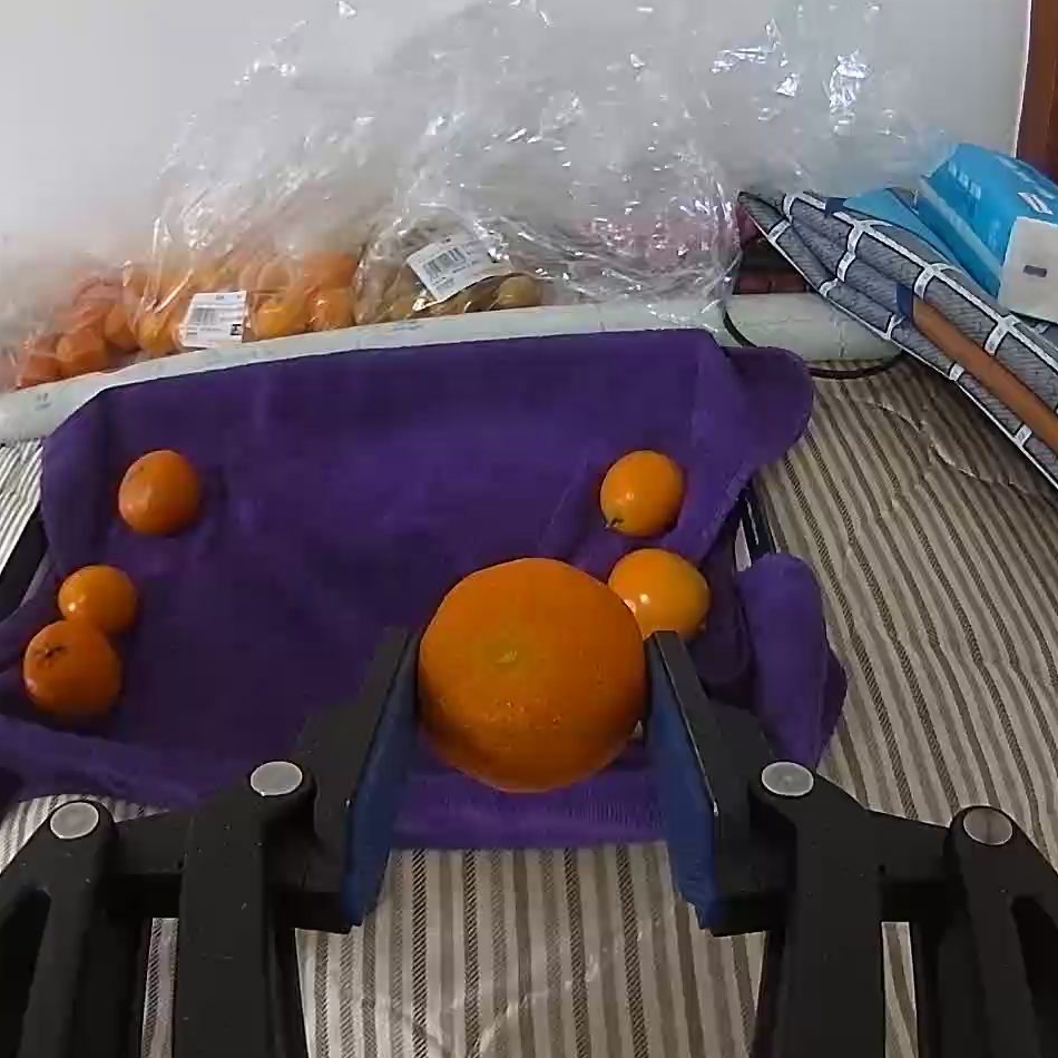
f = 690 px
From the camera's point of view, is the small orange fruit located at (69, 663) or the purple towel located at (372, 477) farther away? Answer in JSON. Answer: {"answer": "purple towel"}
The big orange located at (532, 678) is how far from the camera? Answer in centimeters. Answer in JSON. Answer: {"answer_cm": 10.0}
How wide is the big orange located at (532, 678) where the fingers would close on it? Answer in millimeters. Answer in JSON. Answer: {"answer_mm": 36}
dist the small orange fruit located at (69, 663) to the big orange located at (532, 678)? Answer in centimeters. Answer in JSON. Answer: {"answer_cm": 21.0}
